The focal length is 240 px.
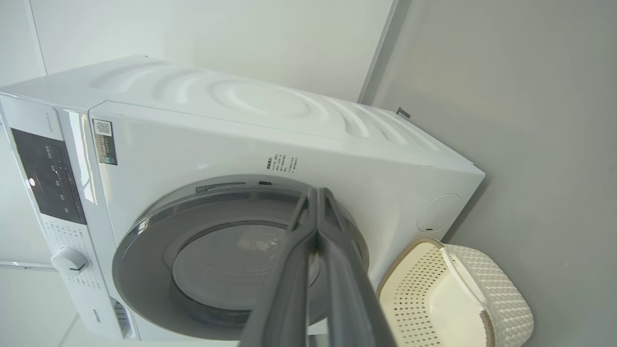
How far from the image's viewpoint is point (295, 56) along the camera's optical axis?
78.8 cm

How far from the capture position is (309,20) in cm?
74.0

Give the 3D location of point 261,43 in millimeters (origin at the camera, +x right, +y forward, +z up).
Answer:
(-141, 756, 408)

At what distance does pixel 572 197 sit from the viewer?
0.299 metres

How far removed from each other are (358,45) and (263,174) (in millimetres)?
687

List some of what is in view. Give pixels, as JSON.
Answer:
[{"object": "pale strip", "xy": [227, 187]}]

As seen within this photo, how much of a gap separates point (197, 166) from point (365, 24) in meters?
0.735

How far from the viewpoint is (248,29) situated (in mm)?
730

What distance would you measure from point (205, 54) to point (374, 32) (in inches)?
21.85

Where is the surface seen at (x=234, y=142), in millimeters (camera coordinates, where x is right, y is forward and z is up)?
(-88, 289, 35)

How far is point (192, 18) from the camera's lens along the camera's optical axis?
701 millimetres

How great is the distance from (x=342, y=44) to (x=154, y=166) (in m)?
0.716

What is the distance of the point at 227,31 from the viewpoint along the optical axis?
72.6 centimetres

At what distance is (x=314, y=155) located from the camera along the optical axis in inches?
12.08

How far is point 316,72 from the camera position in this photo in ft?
2.697
